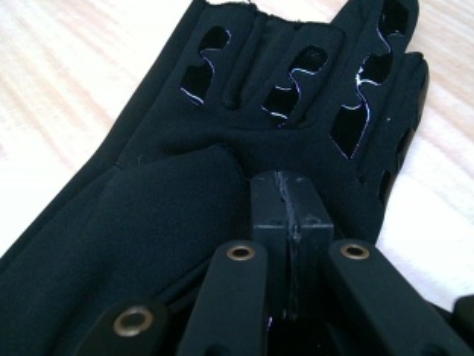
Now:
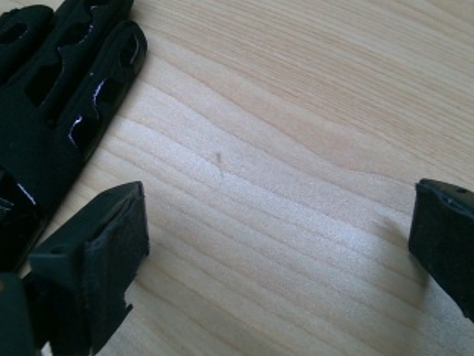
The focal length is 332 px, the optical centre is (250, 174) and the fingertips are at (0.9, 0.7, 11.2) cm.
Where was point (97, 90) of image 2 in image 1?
[398, 141]
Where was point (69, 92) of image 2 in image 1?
[369, 139]
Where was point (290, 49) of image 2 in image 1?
out of view
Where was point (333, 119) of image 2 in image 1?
out of view
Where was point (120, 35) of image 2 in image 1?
[416, 74]
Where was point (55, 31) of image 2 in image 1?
[345, 60]
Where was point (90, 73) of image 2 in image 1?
[387, 119]
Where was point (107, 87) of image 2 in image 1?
[403, 138]
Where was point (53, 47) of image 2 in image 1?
[353, 82]
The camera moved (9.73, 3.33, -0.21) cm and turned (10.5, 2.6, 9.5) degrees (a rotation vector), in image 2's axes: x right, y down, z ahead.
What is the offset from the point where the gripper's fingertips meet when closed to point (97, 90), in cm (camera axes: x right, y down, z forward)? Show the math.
In image 1: (398, 141)
Lens distortion: small
Corrected for the turn = (398, 141) rotated by (-10.5, -2.6, -9.5) degrees = (377, 180)
Disparity in x = 377 - 97 = 280 px
Pixels from centre = 377 - 250 = 127 px
Depth = (focal length · move right - pixels from centre · move ahead) / disparity = (332 · 9.73 - 127 · (-0.21)) / 280 = (3230.36 - (-26.67)) / 280 = 3257.03 / 280 = 11.6 cm
Right of the camera = (x - centre x) · depth / focal length = (97 - 250) · 11.6 / 332 = -5.3 cm
Down from the camera = (y - centre y) · depth / focal length = (90 - 174) · 11.6 / 332 = -2.9 cm
From the fingertips = (right, down, depth) - fingertips = (-5.3, -2.9, 11.6) - (0.9, 0.7, 11.2) = (-6.2, -3.6, 0.4) cm
Would closing now pinch that exact spot? no
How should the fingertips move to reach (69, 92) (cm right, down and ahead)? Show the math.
In image 1: (369, 139)
Lens distortion: small
Corrected for the turn = (369, 139) rotated by (-10.5, -2.6, -9.5) degrees = (349, 182)
Disparity in x = 349 - 69 = 280 px
Pixels from centre = 349 - 250 = 99 px
Depth = (focal length · move right - pixels from centre · move ahead) / disparity = (332 · 9.73 - 99 · (-0.21)) / 280 = (3230.36 - (-20.79)) / 280 = 3251.15 / 280 = 11.6 cm
Right of the camera = (x - centre x) · depth / focal length = (69 - 250) · 11.6 / 332 = -6.3 cm
Down from the camera = (y - centre y) · depth / focal length = (92 - 174) · 11.6 / 332 = -2.9 cm
From the fingertips = (right, down, depth) - fingertips = (-6.3, -2.9, 11.6) - (0.9, 0.7, 11.2) = (-7.2, -3.6, 0.4) cm
Would closing now pinch that exact spot? no
